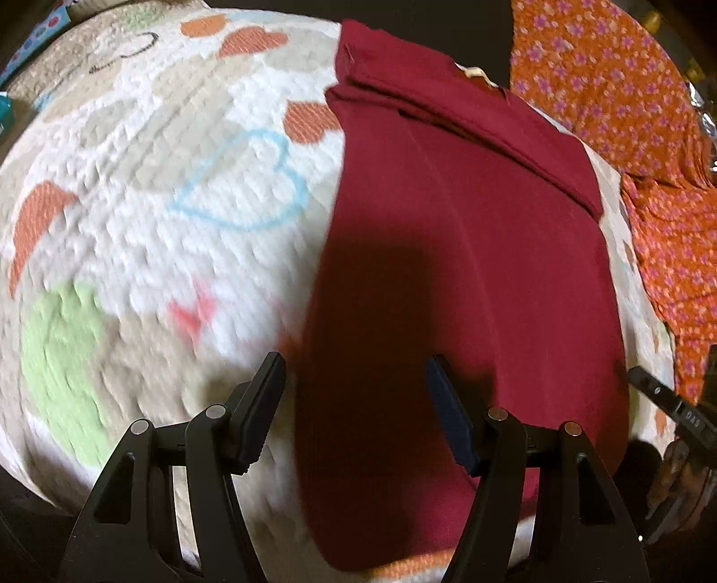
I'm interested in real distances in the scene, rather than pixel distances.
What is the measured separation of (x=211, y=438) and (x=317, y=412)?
0.225ft

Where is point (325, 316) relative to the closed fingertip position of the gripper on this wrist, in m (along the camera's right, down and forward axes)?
(-0.015, -0.023, 0.010)

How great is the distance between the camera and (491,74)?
346 millimetres

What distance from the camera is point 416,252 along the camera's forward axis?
0.16m

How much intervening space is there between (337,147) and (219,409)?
19.4 centimetres

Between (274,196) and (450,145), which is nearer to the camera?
(274,196)

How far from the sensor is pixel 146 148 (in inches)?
5.75

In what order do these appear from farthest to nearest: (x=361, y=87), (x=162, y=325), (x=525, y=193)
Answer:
(x=525, y=193) → (x=361, y=87) → (x=162, y=325)

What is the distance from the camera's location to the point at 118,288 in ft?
0.37

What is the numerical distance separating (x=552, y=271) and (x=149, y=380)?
0.951ft

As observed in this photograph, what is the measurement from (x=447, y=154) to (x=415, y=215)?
0.08 meters

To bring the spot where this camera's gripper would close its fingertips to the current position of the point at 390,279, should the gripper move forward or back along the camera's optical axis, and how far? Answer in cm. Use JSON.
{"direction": "forward", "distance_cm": 2.2}

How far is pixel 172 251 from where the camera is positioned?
0.13m

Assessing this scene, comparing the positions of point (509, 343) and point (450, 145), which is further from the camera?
point (450, 145)

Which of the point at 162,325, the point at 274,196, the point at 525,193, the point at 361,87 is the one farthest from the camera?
the point at 525,193

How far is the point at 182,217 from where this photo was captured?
14.1 centimetres

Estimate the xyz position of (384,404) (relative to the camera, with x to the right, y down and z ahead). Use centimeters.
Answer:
(1.4, 5.4, 12.8)

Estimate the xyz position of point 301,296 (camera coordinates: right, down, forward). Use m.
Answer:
(-0.028, 0.001, 0.146)

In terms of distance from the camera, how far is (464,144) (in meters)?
0.21

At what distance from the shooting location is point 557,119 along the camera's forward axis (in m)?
0.38

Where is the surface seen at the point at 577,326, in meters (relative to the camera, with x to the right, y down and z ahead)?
(0.194, 0.028, 0.182)

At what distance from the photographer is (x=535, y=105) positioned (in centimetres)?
37.5

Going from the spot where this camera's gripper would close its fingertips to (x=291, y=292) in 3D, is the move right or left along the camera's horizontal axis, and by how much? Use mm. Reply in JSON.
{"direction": "left", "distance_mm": 34}

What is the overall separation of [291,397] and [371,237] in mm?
99

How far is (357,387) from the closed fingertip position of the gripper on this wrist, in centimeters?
1.1

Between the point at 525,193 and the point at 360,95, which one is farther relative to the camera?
the point at 525,193

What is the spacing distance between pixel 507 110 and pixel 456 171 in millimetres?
158
